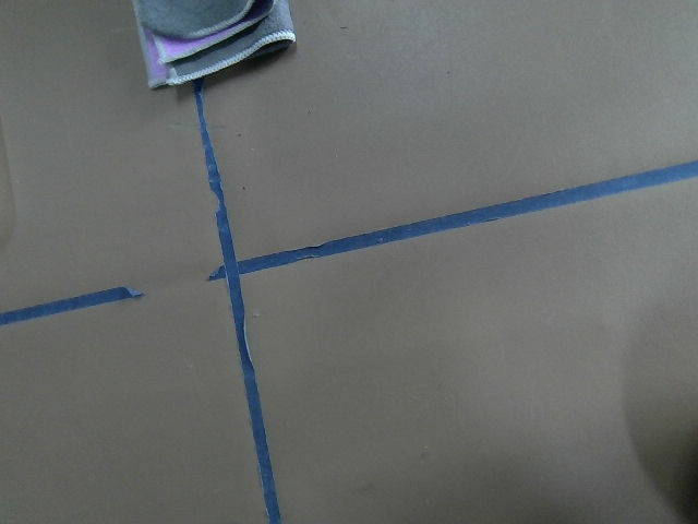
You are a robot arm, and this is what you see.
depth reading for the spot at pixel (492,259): 0.344 m
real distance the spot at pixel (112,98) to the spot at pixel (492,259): 0.317 m
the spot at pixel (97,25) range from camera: 0.404 m
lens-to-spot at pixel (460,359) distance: 0.346 m
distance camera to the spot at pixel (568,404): 0.332 m
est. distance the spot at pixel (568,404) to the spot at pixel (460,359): 0.075 m
